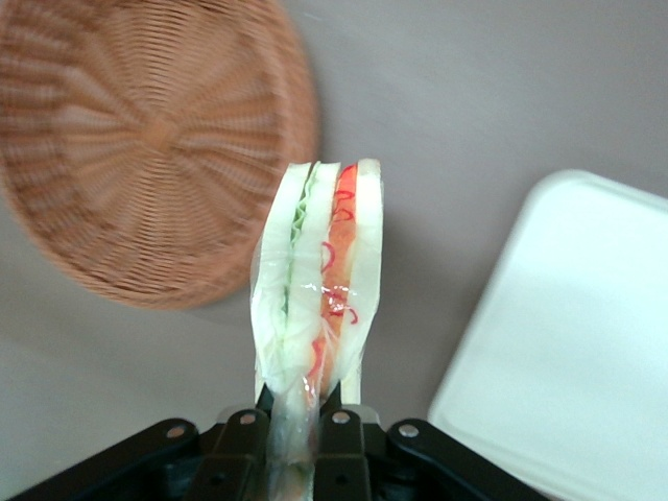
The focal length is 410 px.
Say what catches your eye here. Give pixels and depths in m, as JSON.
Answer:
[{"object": "tray", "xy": [585, 344], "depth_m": 0.339}, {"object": "basket", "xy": [146, 146], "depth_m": 0.360}, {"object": "sandwich", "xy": [318, 282], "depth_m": 0.154}]

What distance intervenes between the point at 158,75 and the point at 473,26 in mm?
260

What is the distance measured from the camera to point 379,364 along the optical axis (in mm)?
377

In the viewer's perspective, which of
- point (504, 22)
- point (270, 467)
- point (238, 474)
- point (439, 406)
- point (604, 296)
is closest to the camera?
point (238, 474)

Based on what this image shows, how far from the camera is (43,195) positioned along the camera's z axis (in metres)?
0.36

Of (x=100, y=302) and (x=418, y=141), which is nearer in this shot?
(x=418, y=141)

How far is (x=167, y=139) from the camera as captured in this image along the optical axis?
1.165 ft

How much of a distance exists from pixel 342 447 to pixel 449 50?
0.31m

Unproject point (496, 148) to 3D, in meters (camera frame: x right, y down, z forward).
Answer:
(0.126, -0.085, 0.320)

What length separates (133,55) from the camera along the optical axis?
0.34m

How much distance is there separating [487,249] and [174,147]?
0.28m

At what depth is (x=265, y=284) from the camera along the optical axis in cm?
15.5

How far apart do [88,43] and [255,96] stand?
159 millimetres

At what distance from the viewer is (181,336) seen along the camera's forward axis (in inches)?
16.13

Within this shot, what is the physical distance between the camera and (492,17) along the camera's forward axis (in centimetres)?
30.2

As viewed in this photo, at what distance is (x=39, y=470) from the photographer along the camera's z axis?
483mm

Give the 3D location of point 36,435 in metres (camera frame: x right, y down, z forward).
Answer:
(-0.353, 0.211, 0.473)

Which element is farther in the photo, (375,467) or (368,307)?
(368,307)
